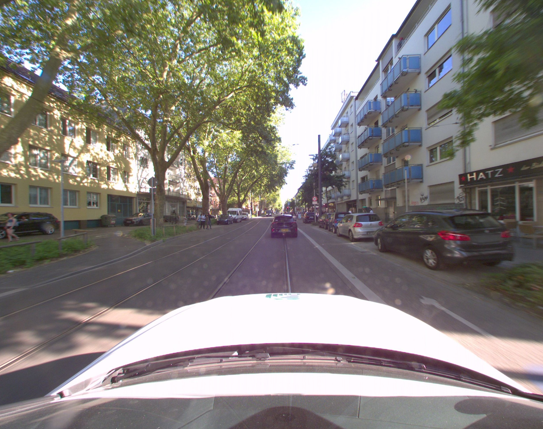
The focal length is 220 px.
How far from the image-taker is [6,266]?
6807 millimetres

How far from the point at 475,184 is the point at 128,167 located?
3660 centimetres

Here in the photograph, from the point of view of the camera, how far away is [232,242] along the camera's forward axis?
11.5 meters

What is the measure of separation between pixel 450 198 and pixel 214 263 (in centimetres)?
1500

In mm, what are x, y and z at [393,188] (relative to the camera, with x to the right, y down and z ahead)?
(12063, -2569, 20740)

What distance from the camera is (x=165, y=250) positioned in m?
9.89

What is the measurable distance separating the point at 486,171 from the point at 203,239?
1581 cm

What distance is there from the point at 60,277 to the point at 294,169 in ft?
171

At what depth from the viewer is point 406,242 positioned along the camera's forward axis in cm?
663

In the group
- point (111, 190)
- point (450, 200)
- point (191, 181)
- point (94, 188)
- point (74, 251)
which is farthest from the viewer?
point (191, 181)

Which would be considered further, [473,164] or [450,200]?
[450,200]

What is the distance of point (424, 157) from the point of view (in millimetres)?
15507

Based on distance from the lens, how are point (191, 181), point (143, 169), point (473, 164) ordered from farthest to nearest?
1. point (191, 181)
2. point (143, 169)
3. point (473, 164)

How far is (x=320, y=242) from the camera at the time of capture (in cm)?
1103

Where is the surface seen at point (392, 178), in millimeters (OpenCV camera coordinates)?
(10270, -2947, 17670)

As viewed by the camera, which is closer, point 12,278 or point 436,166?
point 12,278

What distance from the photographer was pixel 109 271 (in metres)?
6.35

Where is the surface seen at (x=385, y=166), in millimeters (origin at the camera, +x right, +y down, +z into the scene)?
(11898, -4943, 21887)

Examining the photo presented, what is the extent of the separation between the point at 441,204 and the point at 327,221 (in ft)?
27.3

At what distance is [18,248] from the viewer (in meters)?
8.89

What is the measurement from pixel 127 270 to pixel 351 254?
730cm

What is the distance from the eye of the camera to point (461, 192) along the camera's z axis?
40.4 feet

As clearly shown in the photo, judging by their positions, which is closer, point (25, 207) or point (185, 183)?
point (25, 207)
